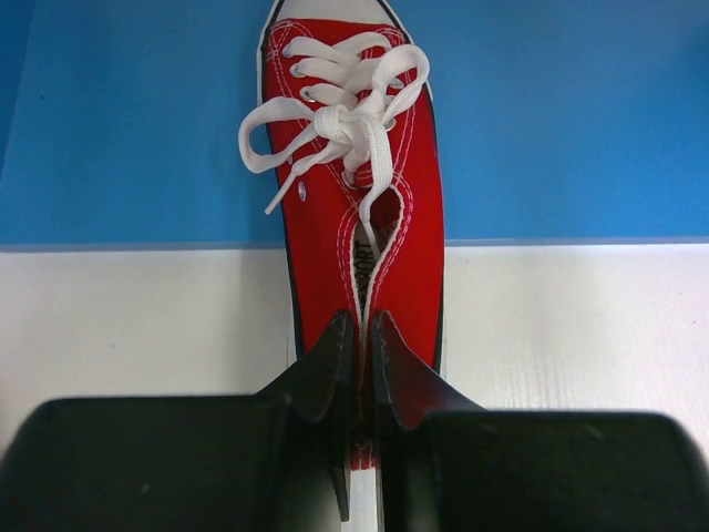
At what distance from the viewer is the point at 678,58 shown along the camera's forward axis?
0.916ft

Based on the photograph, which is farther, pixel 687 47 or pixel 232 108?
pixel 687 47

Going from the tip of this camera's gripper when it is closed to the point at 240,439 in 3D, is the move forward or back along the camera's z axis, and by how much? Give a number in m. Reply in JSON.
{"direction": "back", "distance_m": 0.117}

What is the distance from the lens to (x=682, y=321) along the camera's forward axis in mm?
244

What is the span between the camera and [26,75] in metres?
0.25

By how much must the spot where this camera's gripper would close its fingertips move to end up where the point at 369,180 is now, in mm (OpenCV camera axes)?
(2, -50, 5)

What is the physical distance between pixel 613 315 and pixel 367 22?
0.20 m

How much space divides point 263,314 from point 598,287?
0.19m

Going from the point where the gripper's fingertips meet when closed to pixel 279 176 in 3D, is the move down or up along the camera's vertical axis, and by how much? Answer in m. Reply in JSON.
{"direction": "up", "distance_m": 0.056}

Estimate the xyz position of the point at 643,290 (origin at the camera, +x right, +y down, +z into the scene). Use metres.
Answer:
(0.163, 0.014, 0.248)

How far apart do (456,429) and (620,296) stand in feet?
0.84

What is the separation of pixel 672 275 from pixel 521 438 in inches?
10.97

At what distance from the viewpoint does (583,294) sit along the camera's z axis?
0.24 metres

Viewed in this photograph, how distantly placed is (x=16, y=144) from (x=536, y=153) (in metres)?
0.29

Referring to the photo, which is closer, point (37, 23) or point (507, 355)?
point (507, 355)

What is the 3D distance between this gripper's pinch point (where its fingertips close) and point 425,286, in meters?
0.03

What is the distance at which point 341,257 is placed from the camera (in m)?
0.15

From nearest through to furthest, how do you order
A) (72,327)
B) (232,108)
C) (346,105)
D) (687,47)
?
1. (346,105)
2. (72,327)
3. (232,108)
4. (687,47)

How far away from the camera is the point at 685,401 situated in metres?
0.23

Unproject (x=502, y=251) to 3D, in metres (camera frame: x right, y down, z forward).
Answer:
(0.082, -0.009, 0.249)

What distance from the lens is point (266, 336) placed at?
22.8 cm

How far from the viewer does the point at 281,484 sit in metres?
0.04

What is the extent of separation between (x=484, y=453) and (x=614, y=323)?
250 mm

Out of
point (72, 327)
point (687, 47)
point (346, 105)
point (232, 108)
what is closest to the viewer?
point (346, 105)

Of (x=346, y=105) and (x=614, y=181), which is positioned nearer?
(x=346, y=105)

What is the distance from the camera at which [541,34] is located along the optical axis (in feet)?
0.91

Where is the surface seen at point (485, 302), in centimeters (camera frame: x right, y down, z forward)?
(7.0, 2.0, 24.0)
